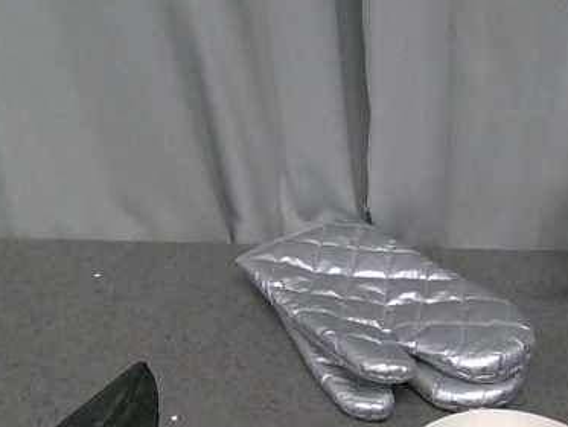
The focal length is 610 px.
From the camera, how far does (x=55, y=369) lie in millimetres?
523

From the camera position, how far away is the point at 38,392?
49.9 cm

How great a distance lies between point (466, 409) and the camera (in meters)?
0.45

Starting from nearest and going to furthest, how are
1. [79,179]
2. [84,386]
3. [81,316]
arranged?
[84,386], [81,316], [79,179]

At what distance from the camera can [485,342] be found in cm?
46.1

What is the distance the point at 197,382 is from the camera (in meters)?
0.50

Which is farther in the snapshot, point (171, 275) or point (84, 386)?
point (171, 275)

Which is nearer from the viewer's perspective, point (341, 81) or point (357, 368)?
point (357, 368)

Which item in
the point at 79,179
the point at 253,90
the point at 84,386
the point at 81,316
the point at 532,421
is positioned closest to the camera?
the point at 532,421

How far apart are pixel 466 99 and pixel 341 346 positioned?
0.29m

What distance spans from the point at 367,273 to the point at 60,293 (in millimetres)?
305

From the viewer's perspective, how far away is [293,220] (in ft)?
2.23

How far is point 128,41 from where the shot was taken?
60.4 centimetres

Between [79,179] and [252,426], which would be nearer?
[252,426]

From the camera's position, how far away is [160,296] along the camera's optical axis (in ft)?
2.01

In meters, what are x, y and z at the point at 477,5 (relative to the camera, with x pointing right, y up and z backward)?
(0.177, 0.189, -0.555)

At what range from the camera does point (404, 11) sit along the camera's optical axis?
0.54 metres

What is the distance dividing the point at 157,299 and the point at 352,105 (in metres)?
0.27

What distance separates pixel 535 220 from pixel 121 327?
0.44 meters

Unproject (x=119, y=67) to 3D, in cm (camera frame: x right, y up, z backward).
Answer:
(-15.7, 13.9, -61.8)

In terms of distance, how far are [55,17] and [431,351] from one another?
1.498 ft

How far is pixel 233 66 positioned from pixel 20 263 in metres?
0.31

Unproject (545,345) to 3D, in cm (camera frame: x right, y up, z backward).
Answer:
(23.9, -12.0, -52.5)
